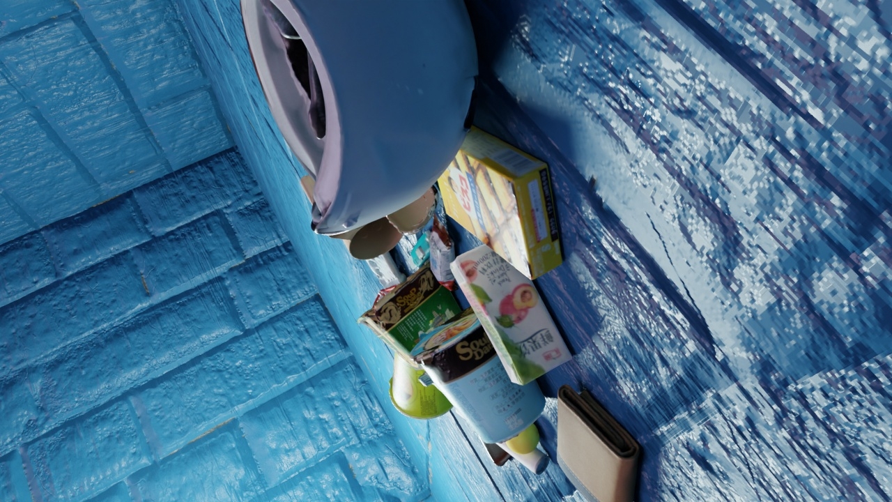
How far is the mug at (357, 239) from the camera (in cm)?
86.2
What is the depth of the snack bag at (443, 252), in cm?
71.6
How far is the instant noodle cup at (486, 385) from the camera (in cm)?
65.8
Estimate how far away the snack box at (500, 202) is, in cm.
50.2
